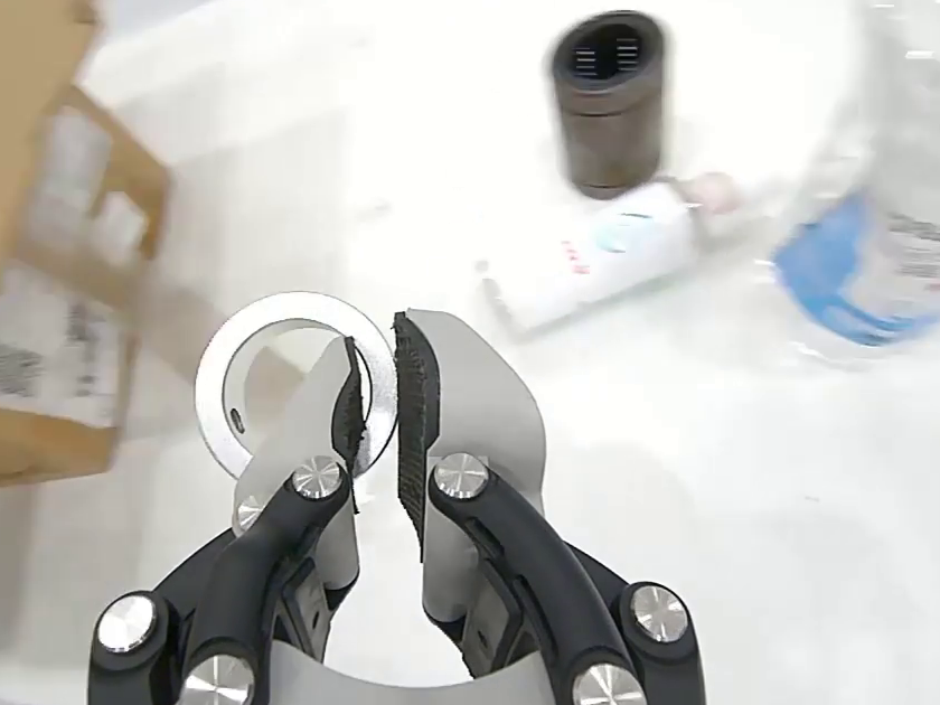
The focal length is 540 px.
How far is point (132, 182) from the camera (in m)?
0.40
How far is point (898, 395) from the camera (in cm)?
19.8
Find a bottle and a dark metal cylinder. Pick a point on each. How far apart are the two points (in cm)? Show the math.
Bottle: pixel (660, 226), depth ≈ 22.3 cm
Dark metal cylinder: pixel (601, 95), depth ≈ 21.8 cm
Gap across the image ≈ 5.9 cm
Depth gap = 22.3 − 21.8 = 0.5 cm
Total distance = √(gap across the image² + depth gap²) = √(5.9² + 0.5²) = 5.9 cm
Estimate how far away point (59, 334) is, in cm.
31.3
